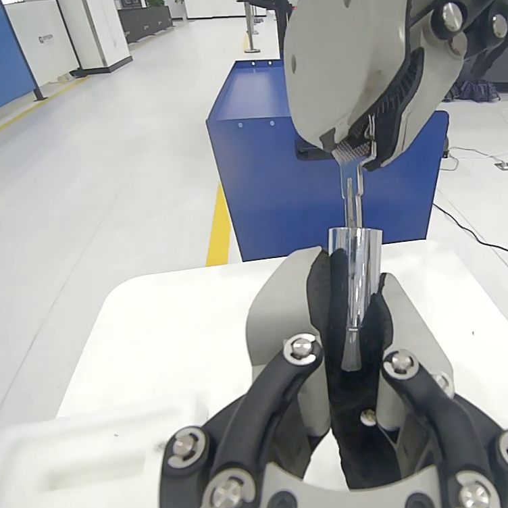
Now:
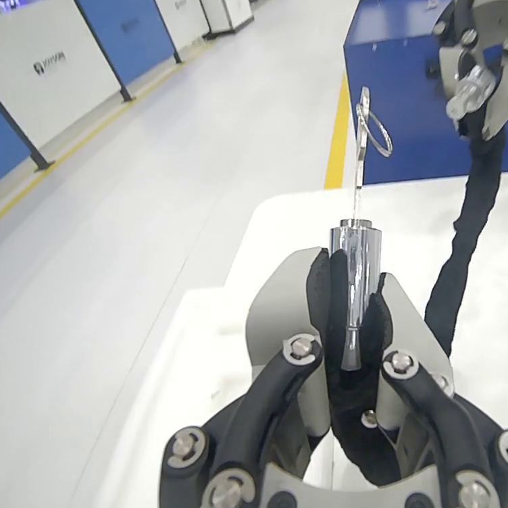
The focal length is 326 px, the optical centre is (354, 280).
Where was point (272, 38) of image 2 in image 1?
[152, 81]
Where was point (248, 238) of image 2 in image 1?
[98, 334]
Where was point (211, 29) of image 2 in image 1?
[81, 66]
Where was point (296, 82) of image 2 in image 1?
[178, 128]
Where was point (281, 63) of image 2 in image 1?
[161, 106]
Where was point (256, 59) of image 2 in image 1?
[133, 101]
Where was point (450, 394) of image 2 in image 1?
on the gripper
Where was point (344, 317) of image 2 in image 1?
moved
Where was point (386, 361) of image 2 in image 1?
on the gripper
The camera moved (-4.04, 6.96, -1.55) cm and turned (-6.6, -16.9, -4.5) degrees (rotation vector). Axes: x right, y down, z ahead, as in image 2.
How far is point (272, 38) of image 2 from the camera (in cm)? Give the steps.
Match in image 1: (152, 81)
Lens distortion: too large to triangulate
Depth by eye ≈ 445.1 cm
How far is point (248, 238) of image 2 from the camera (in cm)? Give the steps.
Match in image 1: (98, 334)
Lens distortion: too large to triangulate
Depth by eye ≈ 55.6 cm
